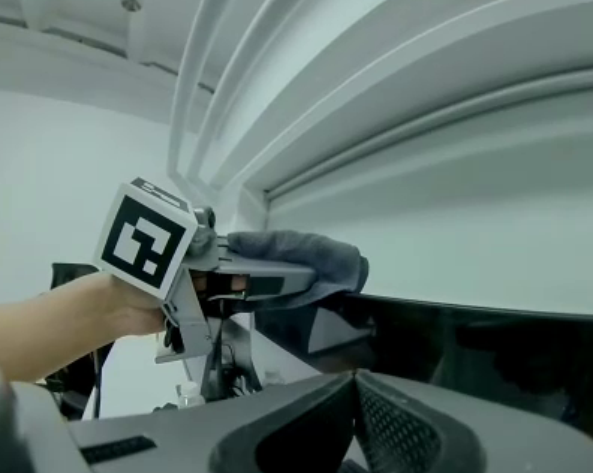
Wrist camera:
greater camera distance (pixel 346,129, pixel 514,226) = pixel 346,129
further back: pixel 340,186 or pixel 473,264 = pixel 340,186
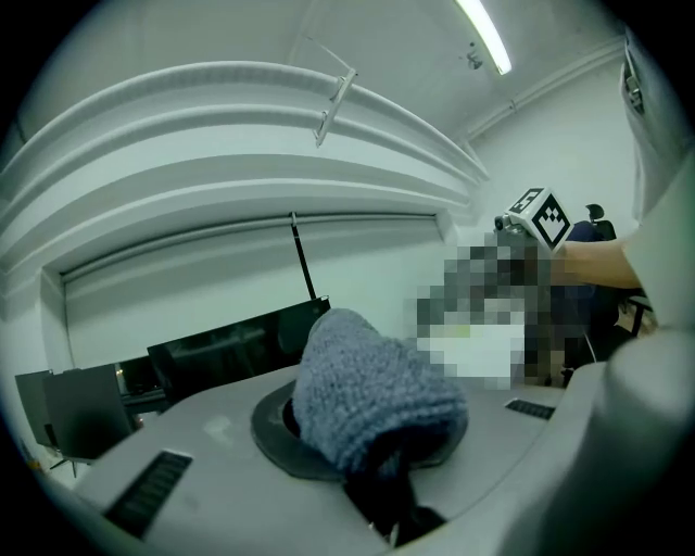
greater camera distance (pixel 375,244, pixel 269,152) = pixel 375,244
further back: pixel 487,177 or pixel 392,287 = pixel 487,177
